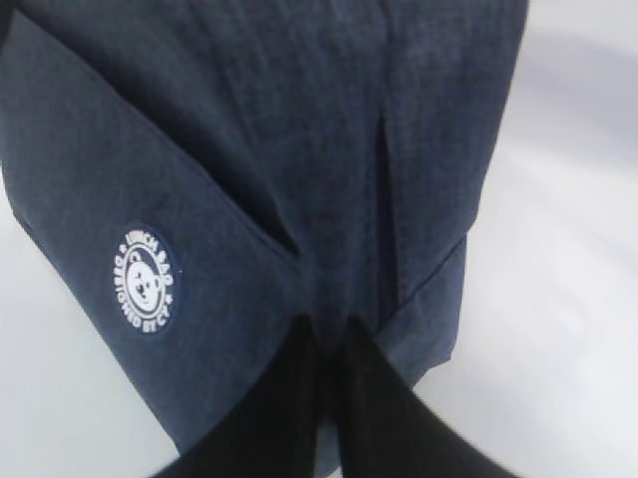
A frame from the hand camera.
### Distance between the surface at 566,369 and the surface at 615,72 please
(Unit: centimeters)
roughly 26.1 centimeters

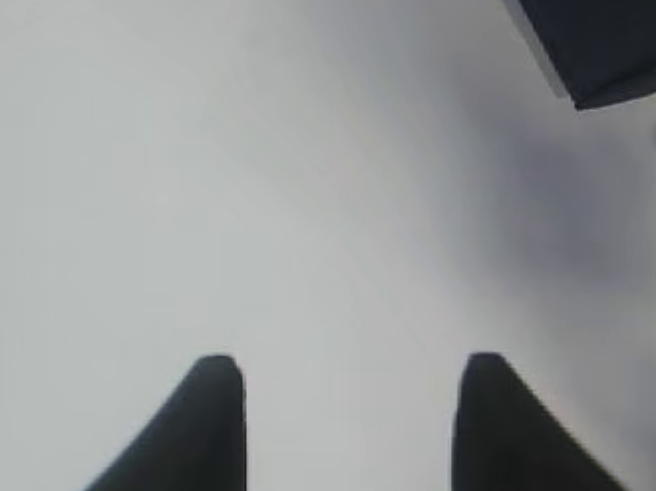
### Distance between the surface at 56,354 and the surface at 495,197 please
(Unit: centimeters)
roughly 21.8 centimeters

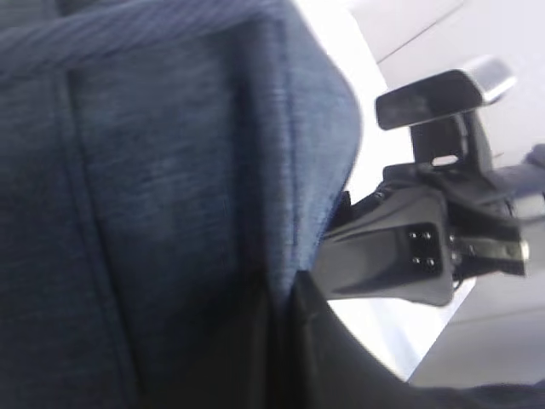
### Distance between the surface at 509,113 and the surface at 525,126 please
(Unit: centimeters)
roughly 4.0 centimeters

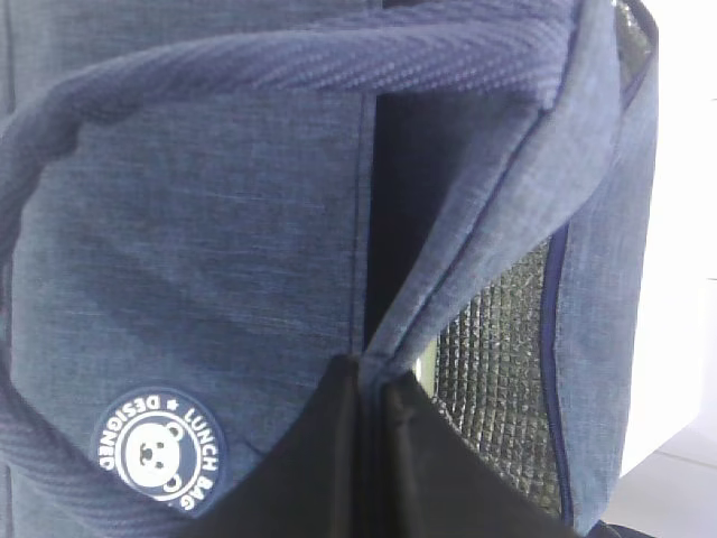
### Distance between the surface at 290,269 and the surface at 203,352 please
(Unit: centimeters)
roughly 2.8 centimeters

